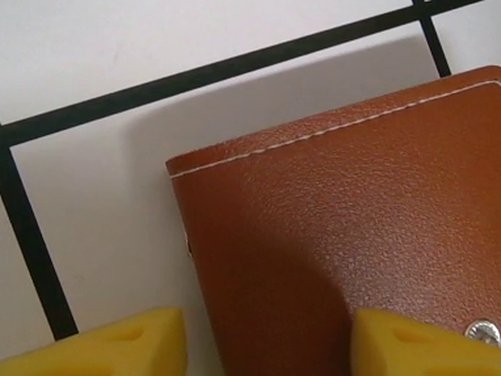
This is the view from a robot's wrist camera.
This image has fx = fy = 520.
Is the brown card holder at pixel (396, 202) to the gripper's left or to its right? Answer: right
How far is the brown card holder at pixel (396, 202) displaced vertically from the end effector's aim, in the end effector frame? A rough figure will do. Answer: 2 cm up
